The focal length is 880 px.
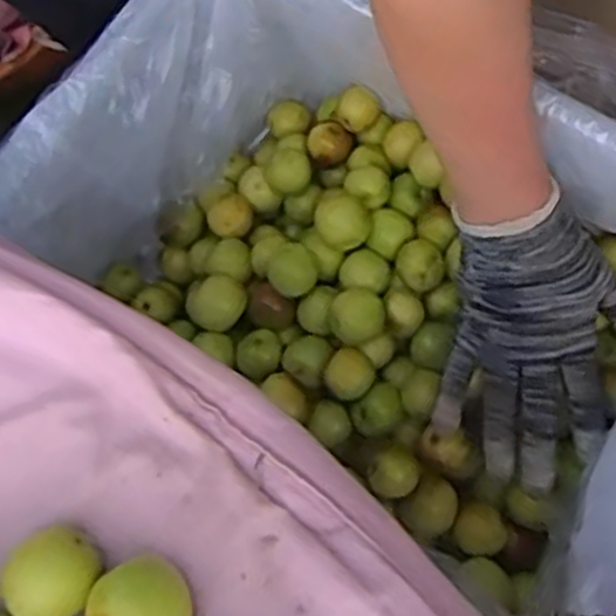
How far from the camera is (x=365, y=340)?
1.792 feet

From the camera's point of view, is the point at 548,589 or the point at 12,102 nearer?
the point at 548,589

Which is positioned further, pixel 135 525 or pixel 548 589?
pixel 548 589

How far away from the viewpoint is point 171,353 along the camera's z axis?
352 millimetres

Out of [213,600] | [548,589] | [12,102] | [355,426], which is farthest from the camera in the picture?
[12,102]

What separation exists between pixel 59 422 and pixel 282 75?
32.8 cm

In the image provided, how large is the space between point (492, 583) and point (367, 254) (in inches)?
8.33

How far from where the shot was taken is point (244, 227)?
60.6 cm

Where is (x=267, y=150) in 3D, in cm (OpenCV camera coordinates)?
(-2.9, -11.7, 64.0)

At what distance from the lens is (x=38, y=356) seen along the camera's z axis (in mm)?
343

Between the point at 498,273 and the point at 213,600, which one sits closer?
the point at 213,600

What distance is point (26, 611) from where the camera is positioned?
308 mm

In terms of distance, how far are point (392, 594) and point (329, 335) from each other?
27.8 cm

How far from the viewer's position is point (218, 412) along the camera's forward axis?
344 millimetres

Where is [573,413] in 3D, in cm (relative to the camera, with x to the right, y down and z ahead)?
(15.1, 5.9, 49.5)

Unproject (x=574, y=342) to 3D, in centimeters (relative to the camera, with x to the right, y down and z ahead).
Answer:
(15.2, 1.9, 49.3)

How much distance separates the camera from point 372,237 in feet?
1.857

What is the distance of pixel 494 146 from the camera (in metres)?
0.421

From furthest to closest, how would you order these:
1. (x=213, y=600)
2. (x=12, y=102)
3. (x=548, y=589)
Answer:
(x=12, y=102) > (x=548, y=589) > (x=213, y=600)

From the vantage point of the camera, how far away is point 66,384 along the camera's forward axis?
1.124 feet

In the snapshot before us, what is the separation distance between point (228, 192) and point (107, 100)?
0.398 feet

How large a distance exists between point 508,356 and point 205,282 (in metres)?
0.199

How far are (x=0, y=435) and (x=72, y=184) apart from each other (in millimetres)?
222
